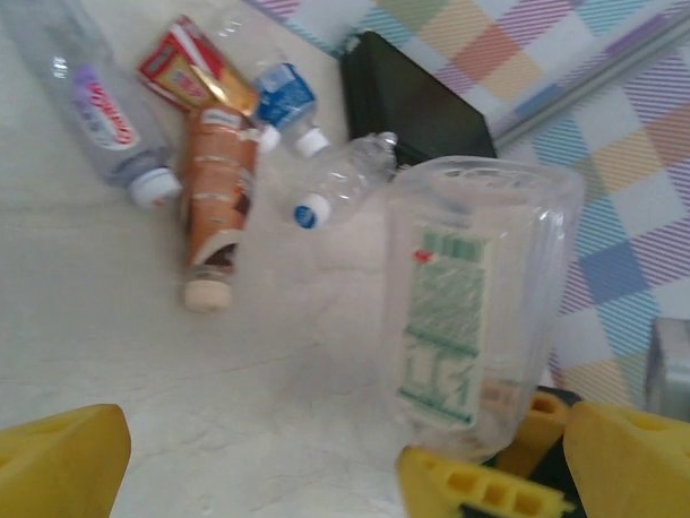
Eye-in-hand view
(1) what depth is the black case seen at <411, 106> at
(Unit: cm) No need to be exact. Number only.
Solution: 59
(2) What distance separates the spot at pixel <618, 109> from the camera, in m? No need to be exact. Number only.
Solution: 0.79
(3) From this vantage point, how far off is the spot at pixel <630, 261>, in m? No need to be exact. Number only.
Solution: 0.73
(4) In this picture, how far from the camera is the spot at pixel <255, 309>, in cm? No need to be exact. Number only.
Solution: 38
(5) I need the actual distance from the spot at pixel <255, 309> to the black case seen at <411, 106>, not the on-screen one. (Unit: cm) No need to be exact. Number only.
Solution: 36
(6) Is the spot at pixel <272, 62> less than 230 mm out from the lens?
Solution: no
